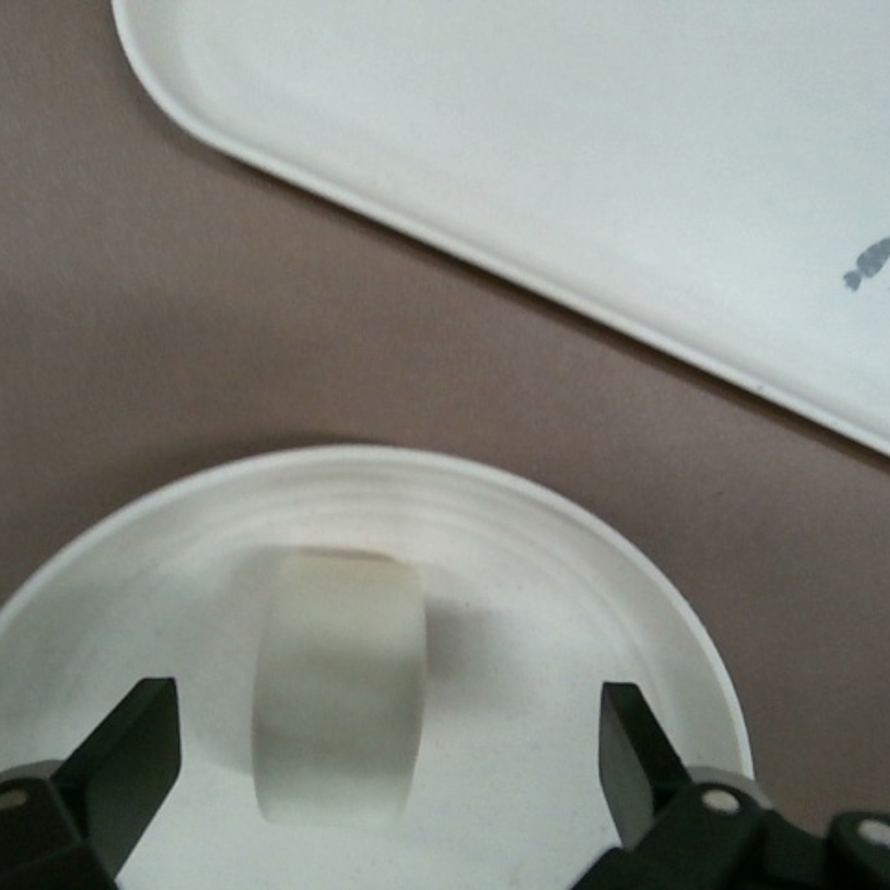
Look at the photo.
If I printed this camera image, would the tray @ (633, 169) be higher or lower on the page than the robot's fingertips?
In the camera image, the tray @ (633, 169) appears higher than the robot's fingertips.

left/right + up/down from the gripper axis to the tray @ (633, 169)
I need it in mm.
The in-plane displacement from the gripper axis to the tray @ (633, 169) amounts to 59mm right and 130mm up.

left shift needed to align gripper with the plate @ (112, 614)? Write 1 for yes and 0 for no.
1

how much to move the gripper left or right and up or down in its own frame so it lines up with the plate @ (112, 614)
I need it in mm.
To center the plate @ (112, 614) on the tool axis, the gripper moves 66mm left and 24mm up.

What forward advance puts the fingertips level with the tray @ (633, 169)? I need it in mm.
That'd be 21mm.

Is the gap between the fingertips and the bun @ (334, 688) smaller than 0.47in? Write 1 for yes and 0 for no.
0

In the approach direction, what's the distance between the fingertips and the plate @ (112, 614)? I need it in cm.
About 0.6cm, forward only.

